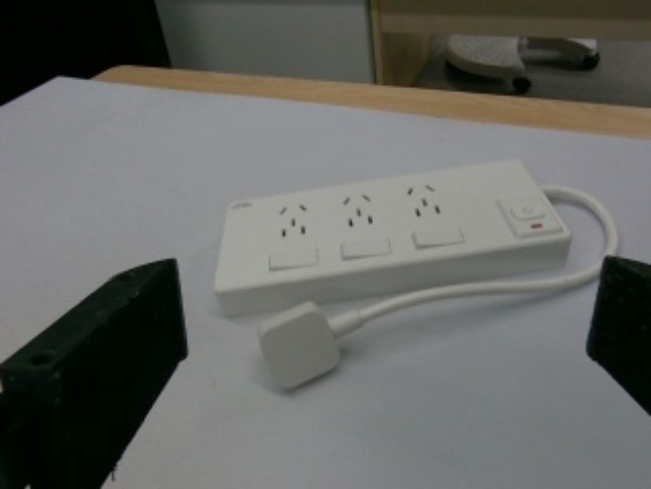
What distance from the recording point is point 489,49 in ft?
5.599

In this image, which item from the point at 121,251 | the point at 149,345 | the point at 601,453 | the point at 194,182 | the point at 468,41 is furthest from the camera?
the point at 468,41

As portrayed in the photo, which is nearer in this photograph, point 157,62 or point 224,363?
point 224,363

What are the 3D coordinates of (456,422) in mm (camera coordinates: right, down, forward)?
(62, 84, 206)

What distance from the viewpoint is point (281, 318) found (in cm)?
22.2

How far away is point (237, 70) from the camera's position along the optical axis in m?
1.790

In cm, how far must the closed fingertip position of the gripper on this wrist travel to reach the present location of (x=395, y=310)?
12.9

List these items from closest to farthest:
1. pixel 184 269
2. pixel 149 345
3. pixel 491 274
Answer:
pixel 149 345
pixel 491 274
pixel 184 269

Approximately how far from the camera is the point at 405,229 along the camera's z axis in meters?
0.273

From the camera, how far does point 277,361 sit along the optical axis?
0.221 m

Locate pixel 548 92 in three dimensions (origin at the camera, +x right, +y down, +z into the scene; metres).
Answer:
(0.836, -0.569, 1.611)

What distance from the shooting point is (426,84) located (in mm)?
1772

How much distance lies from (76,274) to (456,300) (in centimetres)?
26.8

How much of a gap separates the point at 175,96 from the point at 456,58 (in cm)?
148.9

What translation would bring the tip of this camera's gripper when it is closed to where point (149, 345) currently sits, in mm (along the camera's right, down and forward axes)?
(-46, 12, -30)

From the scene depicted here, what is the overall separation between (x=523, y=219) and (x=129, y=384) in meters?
0.243

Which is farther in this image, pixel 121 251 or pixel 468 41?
pixel 468 41

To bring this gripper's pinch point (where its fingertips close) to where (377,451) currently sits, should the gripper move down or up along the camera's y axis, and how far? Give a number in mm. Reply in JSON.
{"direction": "down", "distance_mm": 89}

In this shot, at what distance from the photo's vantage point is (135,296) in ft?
0.257

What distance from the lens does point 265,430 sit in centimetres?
21.9

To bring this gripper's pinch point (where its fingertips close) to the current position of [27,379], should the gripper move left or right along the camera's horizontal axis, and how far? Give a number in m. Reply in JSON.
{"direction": "left", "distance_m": 0.053}

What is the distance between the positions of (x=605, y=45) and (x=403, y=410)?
219.0cm

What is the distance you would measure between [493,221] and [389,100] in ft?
0.903

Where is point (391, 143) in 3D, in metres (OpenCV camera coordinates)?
(0.059, -0.090, 0.392)

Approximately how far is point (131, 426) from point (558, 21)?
4.793 feet

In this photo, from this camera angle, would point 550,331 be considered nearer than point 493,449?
No

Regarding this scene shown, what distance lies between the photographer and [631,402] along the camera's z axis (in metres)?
0.198
